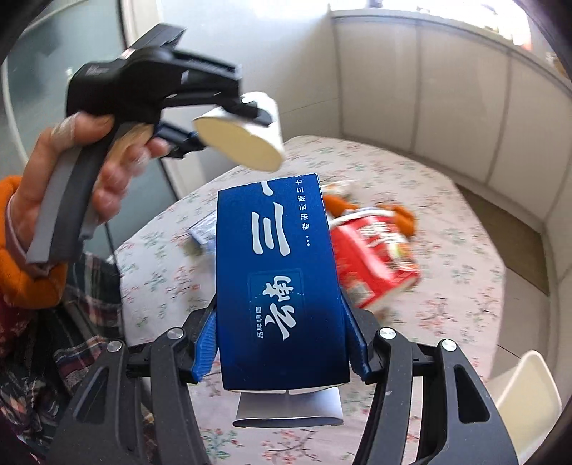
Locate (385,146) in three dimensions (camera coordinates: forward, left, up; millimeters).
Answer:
(932, -507, 443)

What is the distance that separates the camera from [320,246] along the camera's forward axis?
10.1cm

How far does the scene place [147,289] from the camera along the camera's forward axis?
0.272 meters

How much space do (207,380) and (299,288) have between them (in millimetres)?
174

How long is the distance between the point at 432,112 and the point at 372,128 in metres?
0.325

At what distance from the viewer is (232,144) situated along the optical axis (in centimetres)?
18.0

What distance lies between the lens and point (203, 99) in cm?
13.0

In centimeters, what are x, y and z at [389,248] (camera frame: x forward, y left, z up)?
(17.6, -9.3, -1.0)

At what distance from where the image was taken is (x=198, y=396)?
168mm

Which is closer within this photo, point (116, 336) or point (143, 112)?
point (143, 112)

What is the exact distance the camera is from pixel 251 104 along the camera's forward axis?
15.8 cm

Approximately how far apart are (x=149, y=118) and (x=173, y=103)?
21mm

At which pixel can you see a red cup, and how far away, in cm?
[375, 261], 17.0 cm

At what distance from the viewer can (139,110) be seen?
0.366 ft

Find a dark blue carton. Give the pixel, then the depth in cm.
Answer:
[279,286], 9.6 cm

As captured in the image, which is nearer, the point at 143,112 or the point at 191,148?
the point at 143,112

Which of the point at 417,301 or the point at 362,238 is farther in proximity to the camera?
the point at 417,301

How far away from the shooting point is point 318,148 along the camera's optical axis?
1.651ft
